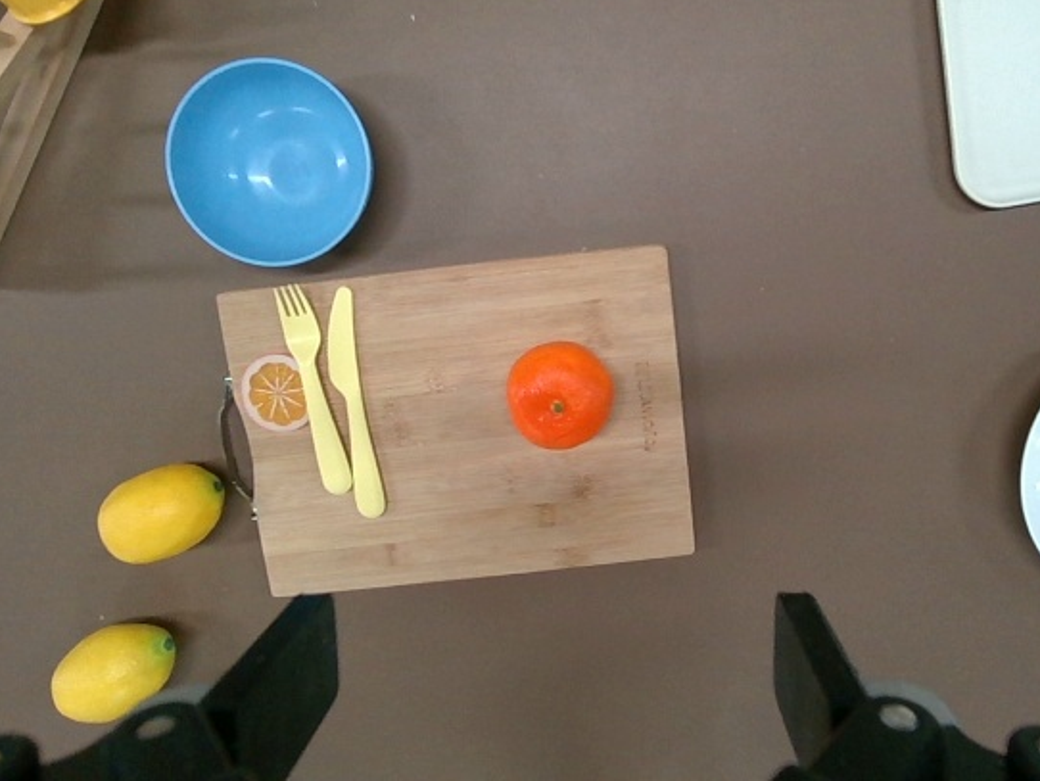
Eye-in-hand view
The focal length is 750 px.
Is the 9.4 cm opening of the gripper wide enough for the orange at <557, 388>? Yes
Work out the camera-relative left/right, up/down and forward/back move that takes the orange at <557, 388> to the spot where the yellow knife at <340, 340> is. 16.1 cm left, 3.1 cm up, 4.8 cm forward
